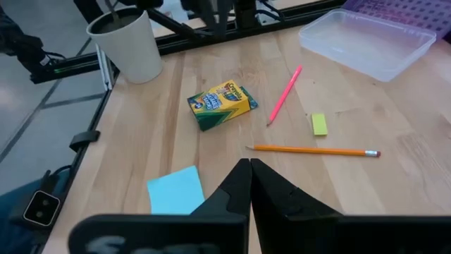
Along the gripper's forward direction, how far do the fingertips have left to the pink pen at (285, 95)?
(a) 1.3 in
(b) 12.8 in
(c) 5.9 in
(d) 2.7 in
b

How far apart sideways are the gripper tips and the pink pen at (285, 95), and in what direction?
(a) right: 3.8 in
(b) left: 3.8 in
a

